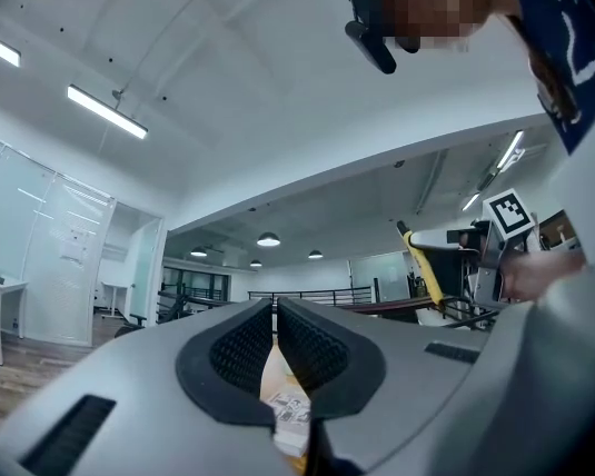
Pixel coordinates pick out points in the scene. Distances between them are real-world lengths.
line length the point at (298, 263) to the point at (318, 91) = 6.59 metres
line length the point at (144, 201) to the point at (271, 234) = 2.76 metres
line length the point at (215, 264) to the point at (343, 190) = 5.62 metres
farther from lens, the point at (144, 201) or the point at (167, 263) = The point at (167, 263)
